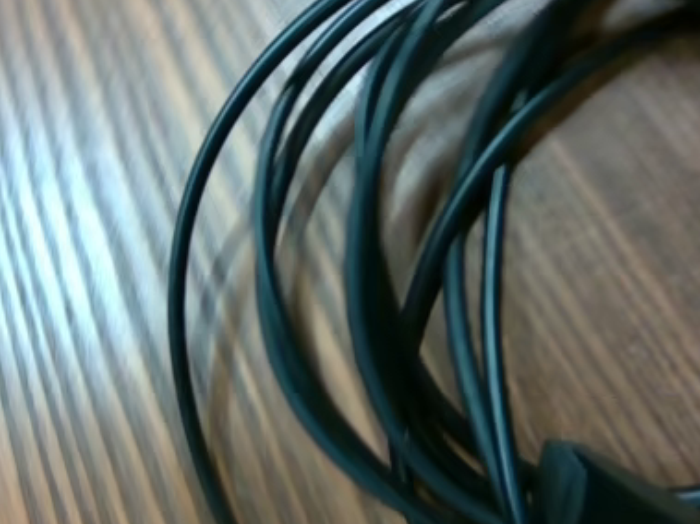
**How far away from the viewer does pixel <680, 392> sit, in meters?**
Its depth is about 0.107 m.

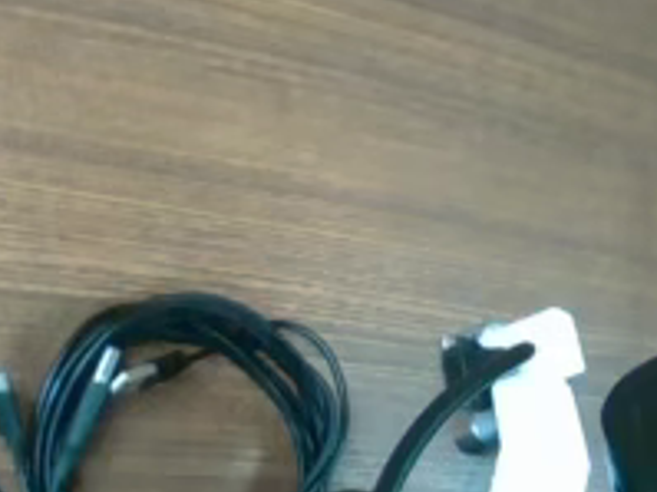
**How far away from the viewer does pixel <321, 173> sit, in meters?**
Its depth is about 0.466 m.

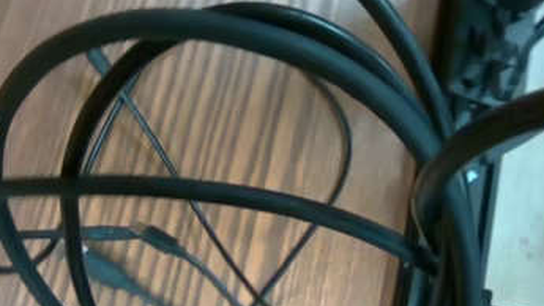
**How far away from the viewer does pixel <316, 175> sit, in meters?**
Its depth is about 0.335 m.

